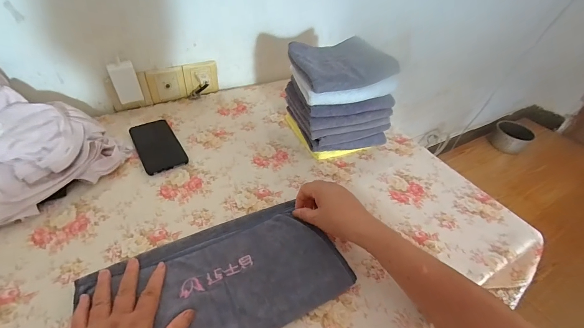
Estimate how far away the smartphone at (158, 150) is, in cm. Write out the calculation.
Edges: (149, 122), (168, 170)
Actual span across the line of sight ≈ 10.6 cm
Apparent span = √((168 - 149)² + (170 - 122)²) = 52 px
Focal length ≈ 290 px
Distance = focal length × actual span / apparent span = 290 × 10.6 / 52 = 59.1 cm
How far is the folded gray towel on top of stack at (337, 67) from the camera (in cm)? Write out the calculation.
Edges: (296, 68), (395, 59)
Actual span across the line of sight ≈ 20.0 cm
Apparent span = √((395 - 296)² + (68 - 59)²) = 99 px
Distance = focal length × actual span / apparent span = 290 × 20.0 / 99 = 58.6 cm
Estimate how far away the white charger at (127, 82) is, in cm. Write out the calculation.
Edges: (117, 61), (131, 103)
Actual span across the line of sight ≈ 9.7 cm
Apparent span = √((131 - 117)² + (103 - 61)²) = 44 px
Distance = focal length × actual span / apparent span = 290 × 9.7 / 44 = 63.9 cm
